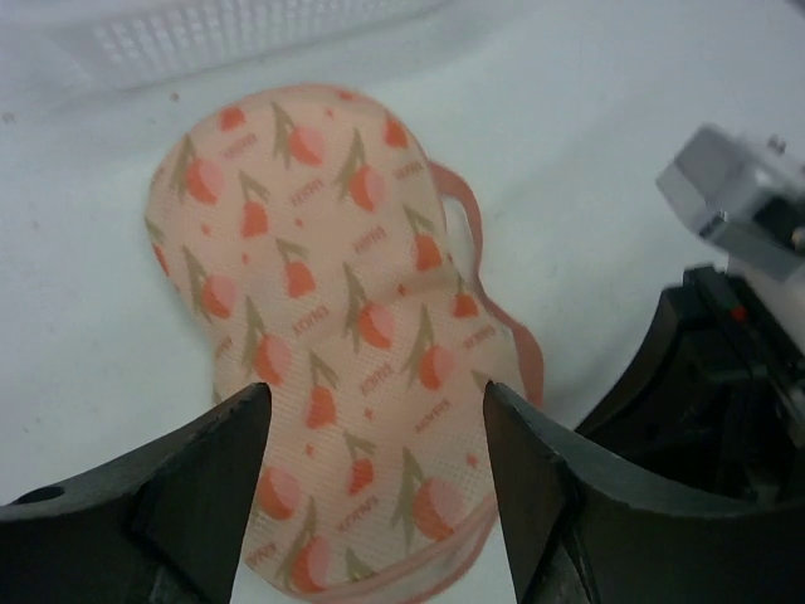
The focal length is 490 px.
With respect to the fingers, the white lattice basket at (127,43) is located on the left.
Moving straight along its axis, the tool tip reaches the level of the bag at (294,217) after 15.3 cm.
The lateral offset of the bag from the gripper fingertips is 5.9 cm to the left.
